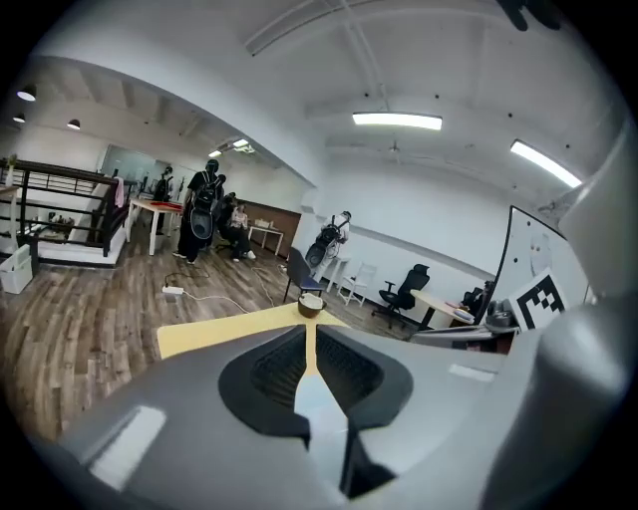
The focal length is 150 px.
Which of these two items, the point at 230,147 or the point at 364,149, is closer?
the point at 364,149

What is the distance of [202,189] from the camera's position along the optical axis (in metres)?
1.828

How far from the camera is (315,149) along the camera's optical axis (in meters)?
3.194

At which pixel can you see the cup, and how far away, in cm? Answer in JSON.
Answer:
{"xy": [311, 305], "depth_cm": 58.3}

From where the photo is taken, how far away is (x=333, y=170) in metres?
3.693

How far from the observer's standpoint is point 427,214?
2.636 metres

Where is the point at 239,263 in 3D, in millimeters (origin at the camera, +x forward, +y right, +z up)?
(2934, -1601, -209)

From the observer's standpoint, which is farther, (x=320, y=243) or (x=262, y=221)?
(x=262, y=221)

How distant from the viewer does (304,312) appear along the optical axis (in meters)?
0.580

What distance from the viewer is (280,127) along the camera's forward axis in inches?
89.02

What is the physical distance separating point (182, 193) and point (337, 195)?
673.7 centimetres

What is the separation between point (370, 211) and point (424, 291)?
2.073 m

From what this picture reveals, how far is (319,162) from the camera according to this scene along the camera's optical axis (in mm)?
3457

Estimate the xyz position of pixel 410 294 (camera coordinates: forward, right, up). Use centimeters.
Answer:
(235.7, 165.0, -72.3)

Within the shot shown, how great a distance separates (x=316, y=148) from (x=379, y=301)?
3.859 metres

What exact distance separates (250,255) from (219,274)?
0.910m

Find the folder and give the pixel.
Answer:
(317, 398)

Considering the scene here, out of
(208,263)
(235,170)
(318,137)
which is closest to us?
(208,263)

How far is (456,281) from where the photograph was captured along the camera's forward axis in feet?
7.766
